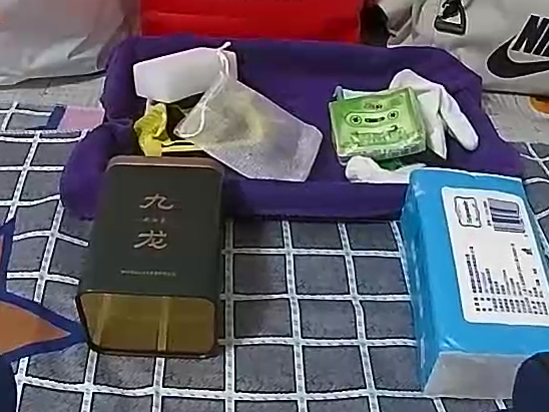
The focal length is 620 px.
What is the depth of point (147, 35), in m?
0.611
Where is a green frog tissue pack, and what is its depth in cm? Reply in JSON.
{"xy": [376, 125], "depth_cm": 50.3}
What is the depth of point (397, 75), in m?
0.573
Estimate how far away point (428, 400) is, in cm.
35.6
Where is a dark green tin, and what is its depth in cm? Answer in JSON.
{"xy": [152, 255], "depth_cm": 34.6}
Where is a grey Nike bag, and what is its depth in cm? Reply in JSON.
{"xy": [534, 7], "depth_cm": 57.6}
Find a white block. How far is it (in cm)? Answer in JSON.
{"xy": [180, 68], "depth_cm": 51.5}
